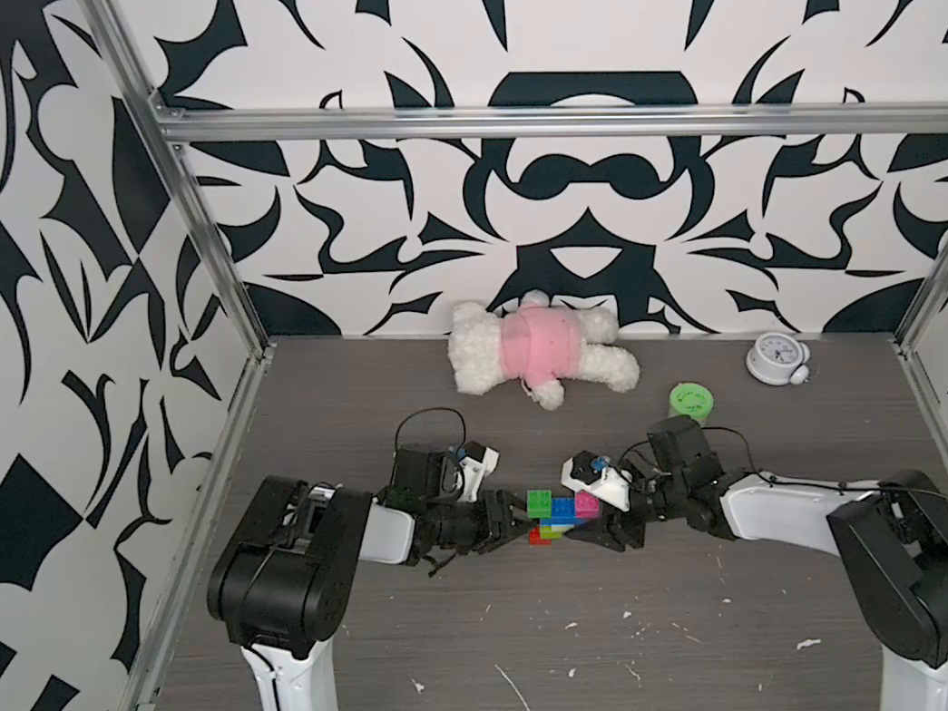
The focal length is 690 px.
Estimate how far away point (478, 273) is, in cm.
116.4
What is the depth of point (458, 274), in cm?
117.1
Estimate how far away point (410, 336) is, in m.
1.268
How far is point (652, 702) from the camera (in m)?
0.847
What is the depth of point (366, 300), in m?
1.211
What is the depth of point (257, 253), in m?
1.135
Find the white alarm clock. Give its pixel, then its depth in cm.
(776, 357), 116.0 cm
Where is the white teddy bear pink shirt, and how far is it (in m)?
(540, 343), 1.095 m
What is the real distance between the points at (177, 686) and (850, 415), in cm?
105.2
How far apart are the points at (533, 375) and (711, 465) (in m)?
0.396
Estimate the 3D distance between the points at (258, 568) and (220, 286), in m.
0.811
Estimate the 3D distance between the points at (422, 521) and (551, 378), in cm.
40.0
